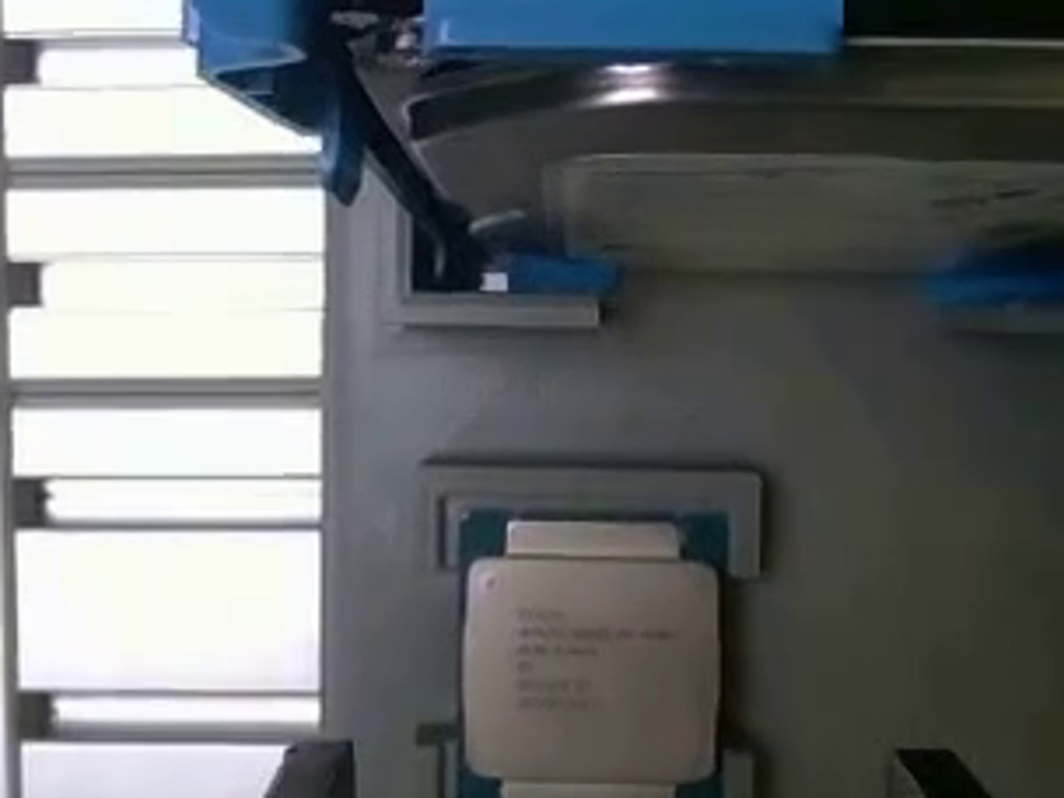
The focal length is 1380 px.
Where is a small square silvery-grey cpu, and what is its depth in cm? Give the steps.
Position in the image: (589, 656)
Edge pixels: (463, 668), (719, 668)
Size in the image = 719 − 463 = 256 px
True size ≈ 4.2 cm
Depth = focal length × true size / size in the image = 1380 × 4.2 / 256 = 22.6 cm
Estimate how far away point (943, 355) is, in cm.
23.5
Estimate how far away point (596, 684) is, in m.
0.226
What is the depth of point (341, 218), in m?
0.239
